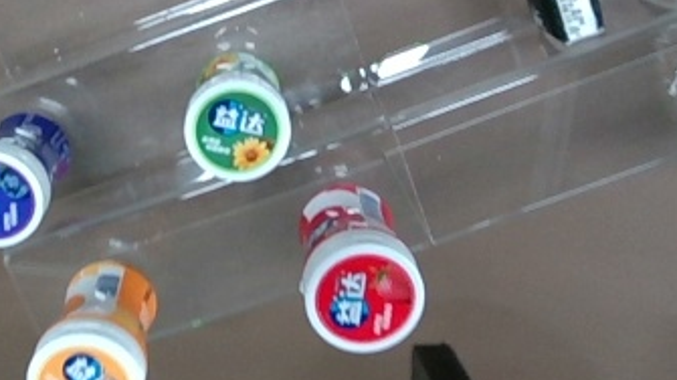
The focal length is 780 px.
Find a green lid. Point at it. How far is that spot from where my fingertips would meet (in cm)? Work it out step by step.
Where the fingertips would meet: pixel (190, 353), depth ≈ 15.5 cm
Green lid: pixel (237, 118), depth ≈ 40.1 cm
Ahead = object depth - fingertip depth = 40.1 - 15.5 = 24.6 cm
Right of the fingertips ≈ 0.9 cm
Down from the fingertips ≈ -3.7 cm
Straight-line distance = sqrt(ahead^2 + right^2 + down^2) = sqrt(24.6^2 + 0.9^2 + (-3.7)^2) = 24.9 cm
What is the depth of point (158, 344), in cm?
61.7
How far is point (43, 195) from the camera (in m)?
0.413
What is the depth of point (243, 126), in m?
0.402
